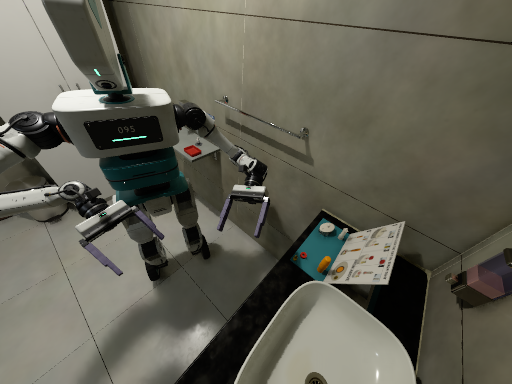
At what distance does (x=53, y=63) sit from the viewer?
1208 mm

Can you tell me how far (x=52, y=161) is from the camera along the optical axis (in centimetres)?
144.3

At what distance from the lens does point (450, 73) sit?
522 mm

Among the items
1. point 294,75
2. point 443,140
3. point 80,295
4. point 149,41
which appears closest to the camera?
point 443,140

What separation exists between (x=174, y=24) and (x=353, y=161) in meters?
1.346

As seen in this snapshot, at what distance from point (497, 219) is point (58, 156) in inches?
99.49

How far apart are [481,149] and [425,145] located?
127mm

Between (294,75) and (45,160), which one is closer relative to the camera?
(294,75)

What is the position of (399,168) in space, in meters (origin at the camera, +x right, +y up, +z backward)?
(0.555, 0.091, -0.711)

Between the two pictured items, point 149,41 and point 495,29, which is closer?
point 495,29

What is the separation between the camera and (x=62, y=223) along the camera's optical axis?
1.719 meters

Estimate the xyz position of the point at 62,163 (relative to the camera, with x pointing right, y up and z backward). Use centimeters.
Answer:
(-157.3, 23.2, -149.4)

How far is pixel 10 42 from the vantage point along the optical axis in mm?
1056

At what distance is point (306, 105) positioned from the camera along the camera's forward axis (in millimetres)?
835

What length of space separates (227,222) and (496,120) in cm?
177.2

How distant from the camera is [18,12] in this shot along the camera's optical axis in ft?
3.375

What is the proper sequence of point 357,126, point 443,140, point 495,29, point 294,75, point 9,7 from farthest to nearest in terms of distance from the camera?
point 9,7
point 294,75
point 357,126
point 443,140
point 495,29

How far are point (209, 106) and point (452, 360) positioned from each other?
5.145 feet

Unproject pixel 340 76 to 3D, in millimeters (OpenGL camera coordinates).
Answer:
(321, 439, -698)

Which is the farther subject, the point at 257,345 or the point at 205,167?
the point at 205,167

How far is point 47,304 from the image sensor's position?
4.125ft

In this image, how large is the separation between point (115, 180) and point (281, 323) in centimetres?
78.8

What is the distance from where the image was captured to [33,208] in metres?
0.498
